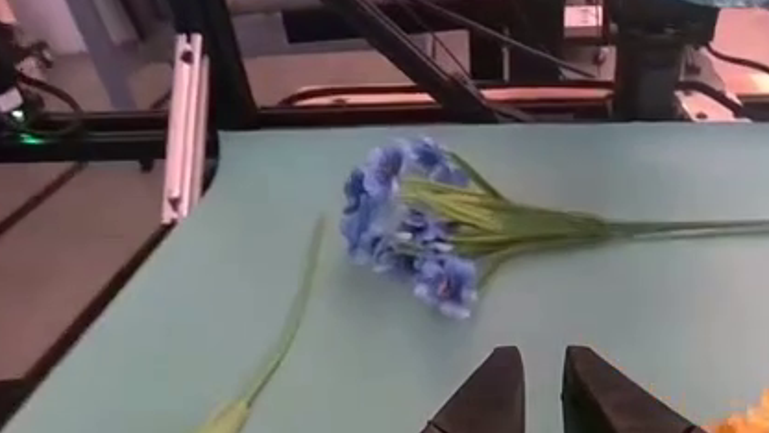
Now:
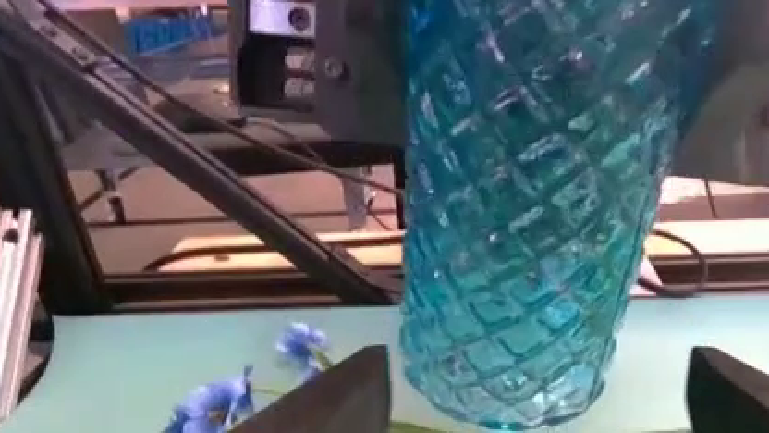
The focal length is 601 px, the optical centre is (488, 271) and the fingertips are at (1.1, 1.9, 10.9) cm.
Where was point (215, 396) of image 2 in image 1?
[386, 155]
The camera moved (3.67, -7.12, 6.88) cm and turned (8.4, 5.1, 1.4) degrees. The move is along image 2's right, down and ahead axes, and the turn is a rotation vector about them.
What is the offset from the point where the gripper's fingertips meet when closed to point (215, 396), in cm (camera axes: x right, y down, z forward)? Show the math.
In image 1: (386, 155)
Lens distortion: small
Without the rotation = (386, 155) rotated by (-8.4, -5.1, -1.4) degrees = (330, 246)
Shift in y = 246 − 396 = -150 px
Pixels from centre = 246 − 271 = -25 px
Depth = (focal length × move down − pixels from centre × move ahead) ÷ shift = (601 × (-7.12) − (-25) × 6.88) ÷ (-150) = (-4279.12 − (-172)) ÷ (-150) = -4107.12 ÷ (-150) = 27.4 cm
Right of the camera ≈ -12.6 cm
Down from the camera ≈ 5.7 cm
From the fingertips = (right, down, depth) − fingertips = (-12.6, 5.7, 27.4) − (1.1, 1.9, 10.9) = (-13.7, 3.8, 16.5) cm
Between the fingers? no
